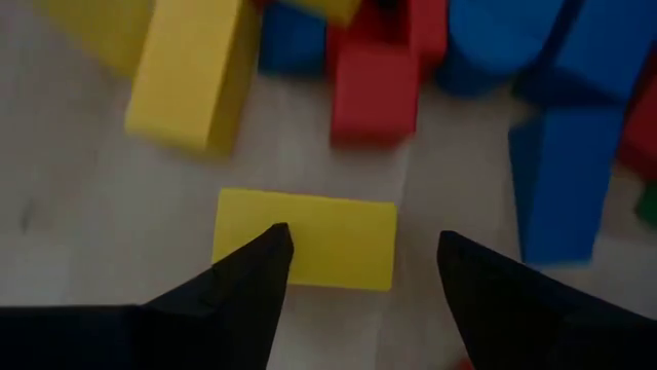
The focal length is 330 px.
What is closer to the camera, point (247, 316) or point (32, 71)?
point (247, 316)

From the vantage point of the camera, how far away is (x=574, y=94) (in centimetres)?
12.8

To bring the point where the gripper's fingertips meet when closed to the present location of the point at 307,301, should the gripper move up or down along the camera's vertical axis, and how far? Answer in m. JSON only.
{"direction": "down", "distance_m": 0.028}

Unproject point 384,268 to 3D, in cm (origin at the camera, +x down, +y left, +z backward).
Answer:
(2.6, -1.7, -10.8)

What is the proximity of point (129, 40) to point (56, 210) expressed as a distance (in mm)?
74

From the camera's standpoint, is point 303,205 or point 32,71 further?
point 32,71

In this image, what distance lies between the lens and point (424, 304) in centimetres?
13.7

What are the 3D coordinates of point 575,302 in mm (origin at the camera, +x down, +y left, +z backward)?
(21, -45, -61)

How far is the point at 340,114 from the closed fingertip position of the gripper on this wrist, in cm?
4.3

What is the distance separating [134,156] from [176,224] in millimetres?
33

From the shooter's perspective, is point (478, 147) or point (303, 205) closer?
point (303, 205)

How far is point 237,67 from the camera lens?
122 mm

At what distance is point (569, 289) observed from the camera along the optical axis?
0.07 meters

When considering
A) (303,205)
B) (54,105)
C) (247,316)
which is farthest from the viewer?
(54,105)

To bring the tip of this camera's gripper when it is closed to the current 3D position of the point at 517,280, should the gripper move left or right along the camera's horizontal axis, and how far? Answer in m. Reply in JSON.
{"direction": "right", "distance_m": 0.029}

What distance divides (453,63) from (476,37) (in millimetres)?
12

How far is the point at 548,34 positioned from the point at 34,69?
20.3 centimetres

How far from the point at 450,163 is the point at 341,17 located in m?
0.07

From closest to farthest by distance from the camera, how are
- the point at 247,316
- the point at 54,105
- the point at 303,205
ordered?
the point at 247,316, the point at 303,205, the point at 54,105

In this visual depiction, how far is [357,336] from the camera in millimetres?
134

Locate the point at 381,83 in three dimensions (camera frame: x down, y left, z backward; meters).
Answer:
(-0.035, -0.017, -0.113)

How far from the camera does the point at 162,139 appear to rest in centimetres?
10.9

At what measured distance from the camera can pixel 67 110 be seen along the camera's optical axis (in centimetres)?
13.7

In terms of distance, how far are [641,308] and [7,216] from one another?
26.5 cm

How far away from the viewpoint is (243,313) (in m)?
0.07

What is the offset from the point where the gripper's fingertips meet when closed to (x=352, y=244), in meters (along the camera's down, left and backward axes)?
(0.000, 0.003, 0.001)

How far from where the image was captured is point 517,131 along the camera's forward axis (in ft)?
0.46
